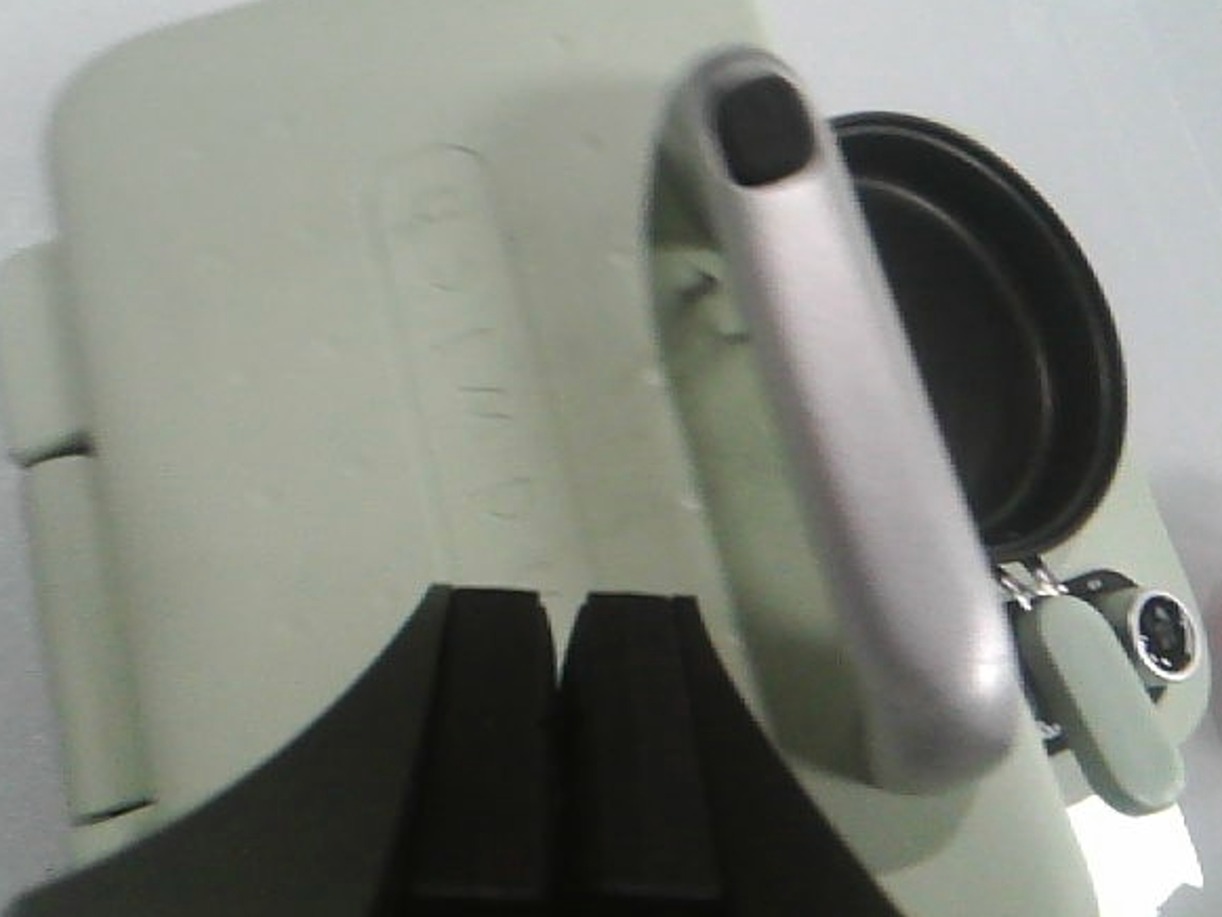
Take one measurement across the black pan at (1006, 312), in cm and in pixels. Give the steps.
Actual span: about 15.7 cm
Opposite edges: (937, 124), (1080, 525)
Span in pixels = sqrt((1080 - 937)^2 + (525 - 124)^2) = 426 px
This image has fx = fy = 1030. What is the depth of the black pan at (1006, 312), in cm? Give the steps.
Depth = focal length * actual span / span in pixels = 1030 * 15.7 / 426 = 38.0 cm
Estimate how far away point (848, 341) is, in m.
0.169
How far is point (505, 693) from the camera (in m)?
0.095
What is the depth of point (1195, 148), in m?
0.611
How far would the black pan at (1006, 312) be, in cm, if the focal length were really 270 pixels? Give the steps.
Depth = focal length * actual span / span in pixels = 270 * 15.7 / 426 = 10.0 cm
